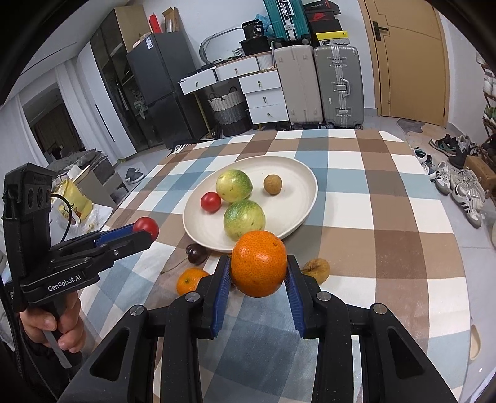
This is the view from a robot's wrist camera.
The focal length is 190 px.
**Compared with the orange at (x=259, y=259), is the cream plate at (x=286, y=209) farther from the camera or closer to it?**
farther

**The red tomato at (x=210, y=202) doesn't move. Which way, right or left, does the cream plate at (x=286, y=209) need to travel in the image to reach it?**
left

**Is the orange at (x=259, y=259) wider than what fits between fingers that open to 1 cm? Reply YES or NO.**
YES

**Could you work out how the red tomato at (x=210, y=202) must move to reach the orange at (x=259, y=259), in terms of the camera's left/right, up/down and forward/back? Give it in centimeters.**
6.9 cm right / 4.2 cm down / 17.4 cm back

